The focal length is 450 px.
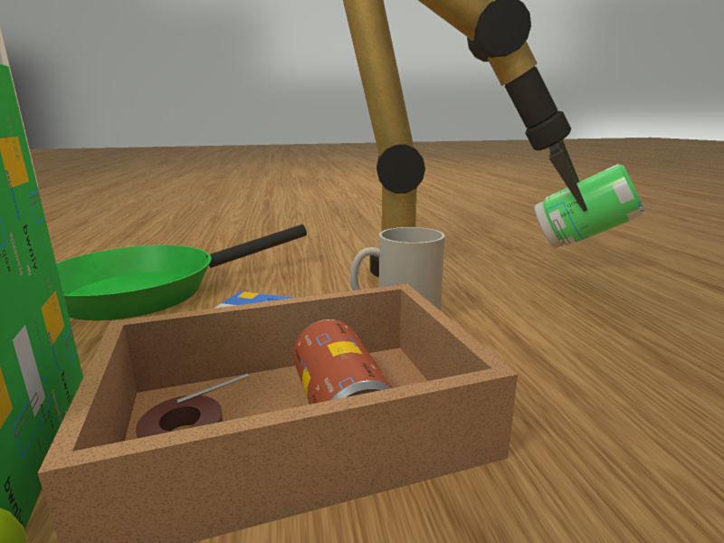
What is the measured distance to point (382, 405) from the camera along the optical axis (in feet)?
0.974

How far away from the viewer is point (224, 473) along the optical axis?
27.5cm

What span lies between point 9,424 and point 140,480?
0.106 meters

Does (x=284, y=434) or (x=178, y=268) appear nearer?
(x=284, y=434)

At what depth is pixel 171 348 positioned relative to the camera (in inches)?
17.01

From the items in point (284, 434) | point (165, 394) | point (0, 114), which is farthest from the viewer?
point (165, 394)

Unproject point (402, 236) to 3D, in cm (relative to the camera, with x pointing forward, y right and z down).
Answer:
(59.5, 5.3, -4.6)

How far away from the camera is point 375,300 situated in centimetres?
48.5

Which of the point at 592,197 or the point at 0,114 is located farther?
the point at 592,197

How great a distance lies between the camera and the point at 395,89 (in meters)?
0.663

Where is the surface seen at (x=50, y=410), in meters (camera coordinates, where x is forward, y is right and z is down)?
(0.357, -0.247, 0.110)

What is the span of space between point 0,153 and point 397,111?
1.609 ft

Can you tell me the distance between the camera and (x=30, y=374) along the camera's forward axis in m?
0.329

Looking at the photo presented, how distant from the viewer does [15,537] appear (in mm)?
241

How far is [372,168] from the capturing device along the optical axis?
7.745 ft

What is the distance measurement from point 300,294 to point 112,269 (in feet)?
1.098

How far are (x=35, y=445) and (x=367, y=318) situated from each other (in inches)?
11.88

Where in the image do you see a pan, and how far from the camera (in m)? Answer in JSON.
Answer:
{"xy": [147, 273], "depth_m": 0.768}

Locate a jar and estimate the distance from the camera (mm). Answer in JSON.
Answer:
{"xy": [602, 204], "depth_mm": 681}
